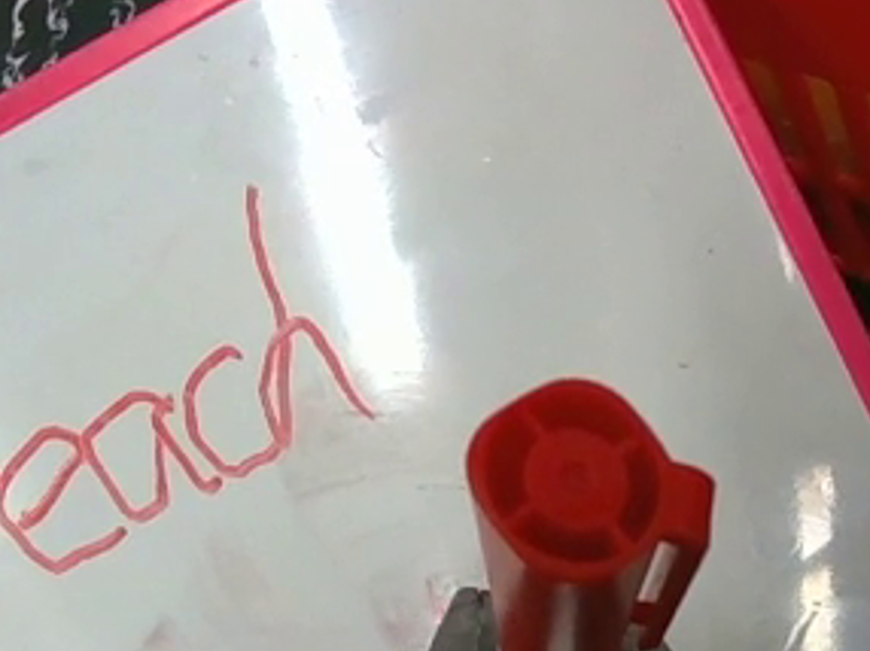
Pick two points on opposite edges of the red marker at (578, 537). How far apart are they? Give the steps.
True span ~ 1.8 cm
Edges: (484, 556), (708, 512)
Span in pixels = sqrt((708 - 484)**2 + (556 - 512)**2) = 228 px
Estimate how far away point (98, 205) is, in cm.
21.3
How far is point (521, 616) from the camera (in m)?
0.094
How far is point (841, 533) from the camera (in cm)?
21.1
